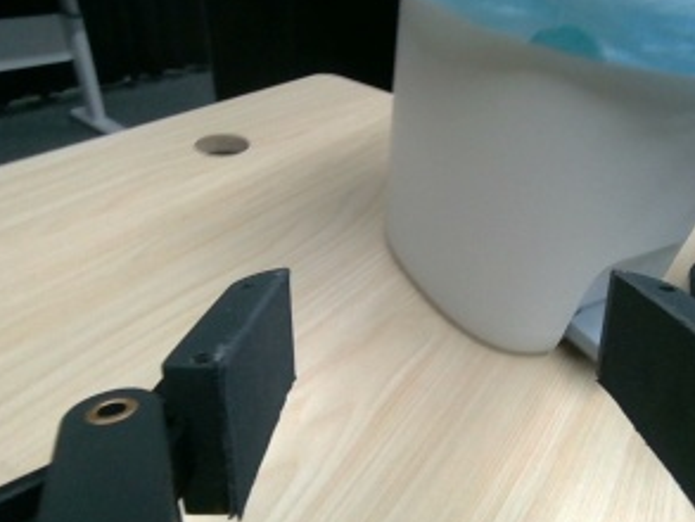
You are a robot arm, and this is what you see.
The surface at (587,91) and the surface at (326,43): which one is nearer to the camera? surface at (587,91)
Pick the farther one: the surface at (368,433) or the surface at (152,209). surface at (152,209)
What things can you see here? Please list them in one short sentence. I can see a pale container with a blue top, a light wood table with a round hole, black gripper fingers, and a dark background with a whitish stand.
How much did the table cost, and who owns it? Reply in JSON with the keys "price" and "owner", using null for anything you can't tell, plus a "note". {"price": null, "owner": null, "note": "The photo can't show what the table cost or who owns it."}
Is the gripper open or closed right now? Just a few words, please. It is open.
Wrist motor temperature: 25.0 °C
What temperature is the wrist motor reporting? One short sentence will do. The wrist motor is reporting 25.0 °C.
Tell me the distance between the camera and the blue liner at pixel (662,24). Answer in cm. Number only. 17
